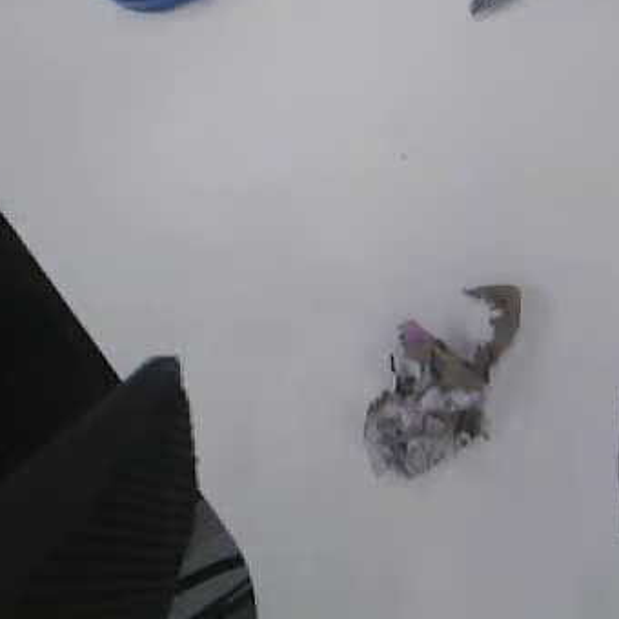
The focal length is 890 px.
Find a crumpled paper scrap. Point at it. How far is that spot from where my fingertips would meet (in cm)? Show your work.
Where the fingertips would meet: pixel (403, 380), depth ~ 12.1 cm
Crumpled paper scrap: pixel (443, 392), depth ~ 29.7 cm
Forward = object depth - fingertip depth = 29.7 - 12.1 = 17.6 cm
Right of the fingertips ~ 1.2 cm
Down from the fingertips ~ 4.1 cm
Total distance = sqrt(forward**2 + right**2 + down**2) = sqrt(17.6**2 + 1.2**2 + 4.1**2) = 18.1 cm
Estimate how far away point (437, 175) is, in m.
0.322
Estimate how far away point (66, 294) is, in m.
0.335
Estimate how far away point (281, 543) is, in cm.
31.9
